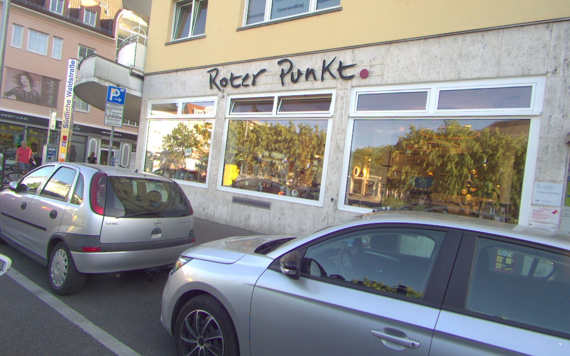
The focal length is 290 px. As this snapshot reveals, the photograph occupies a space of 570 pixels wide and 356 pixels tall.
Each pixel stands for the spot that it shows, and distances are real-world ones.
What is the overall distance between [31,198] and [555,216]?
299 inches

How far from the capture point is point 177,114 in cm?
928

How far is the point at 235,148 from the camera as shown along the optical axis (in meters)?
8.66

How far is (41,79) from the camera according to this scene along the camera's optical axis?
2176 centimetres

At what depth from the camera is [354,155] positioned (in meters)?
6.60

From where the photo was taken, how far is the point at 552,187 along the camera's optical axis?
4.63 m

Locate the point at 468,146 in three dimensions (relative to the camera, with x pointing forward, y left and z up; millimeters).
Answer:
(12486, -7763, 1595)

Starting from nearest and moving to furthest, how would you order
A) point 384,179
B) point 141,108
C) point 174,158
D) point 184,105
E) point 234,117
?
point 234,117 < point 184,105 < point 174,158 < point 384,179 < point 141,108

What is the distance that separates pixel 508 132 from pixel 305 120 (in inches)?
240

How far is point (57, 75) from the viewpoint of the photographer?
22.3 metres

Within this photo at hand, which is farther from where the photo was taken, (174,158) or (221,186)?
(174,158)

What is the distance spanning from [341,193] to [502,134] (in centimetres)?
717

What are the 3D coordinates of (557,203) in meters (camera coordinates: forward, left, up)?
(4.62, -4.27, -0.27)

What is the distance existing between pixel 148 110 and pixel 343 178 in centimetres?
740

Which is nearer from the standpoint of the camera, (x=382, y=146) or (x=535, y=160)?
(x=535, y=160)

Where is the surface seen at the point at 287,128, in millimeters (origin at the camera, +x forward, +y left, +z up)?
(14759, -47, 2798)

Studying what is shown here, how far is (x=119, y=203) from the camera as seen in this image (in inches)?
143

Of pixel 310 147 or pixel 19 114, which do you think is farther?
pixel 19 114

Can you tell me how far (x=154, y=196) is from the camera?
3766 millimetres

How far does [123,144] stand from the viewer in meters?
25.4

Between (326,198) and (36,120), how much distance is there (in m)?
25.1

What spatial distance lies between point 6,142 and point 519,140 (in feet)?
114

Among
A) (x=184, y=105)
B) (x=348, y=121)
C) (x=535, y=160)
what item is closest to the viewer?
(x=535, y=160)
